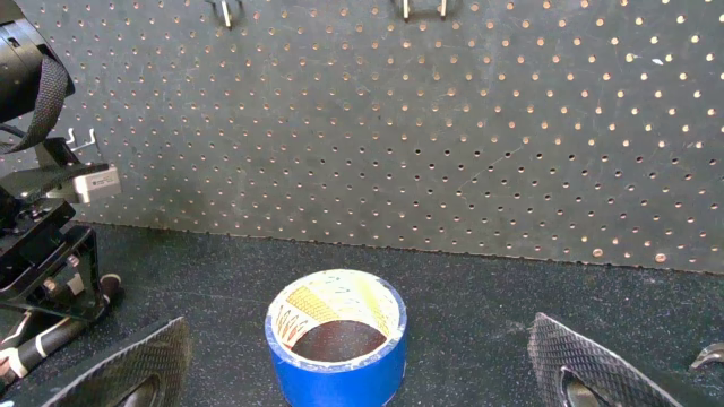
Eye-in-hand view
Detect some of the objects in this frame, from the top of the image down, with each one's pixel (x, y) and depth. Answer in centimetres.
- black pegboard: [591, 131]; 30.2 cm
- blue tape roll: [371, 380]; 22.4 cm

